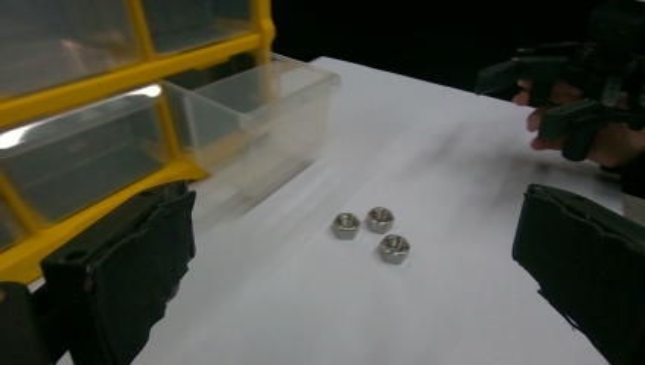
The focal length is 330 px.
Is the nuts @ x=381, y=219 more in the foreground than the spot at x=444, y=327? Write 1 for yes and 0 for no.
0
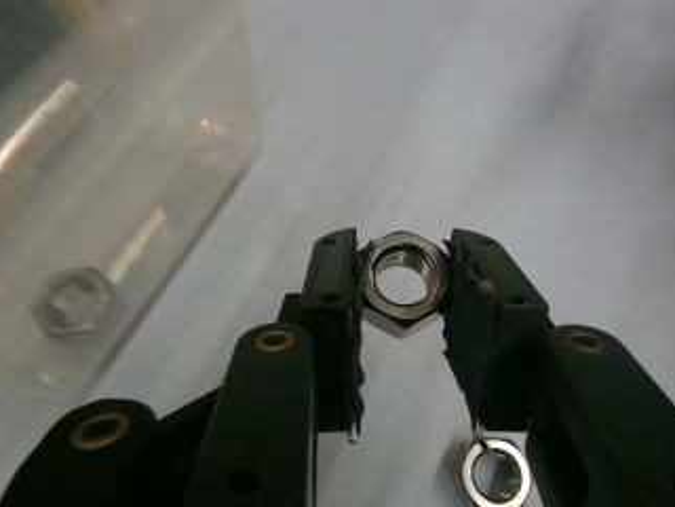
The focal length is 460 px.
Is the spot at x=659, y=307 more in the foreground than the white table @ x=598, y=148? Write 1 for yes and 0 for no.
1
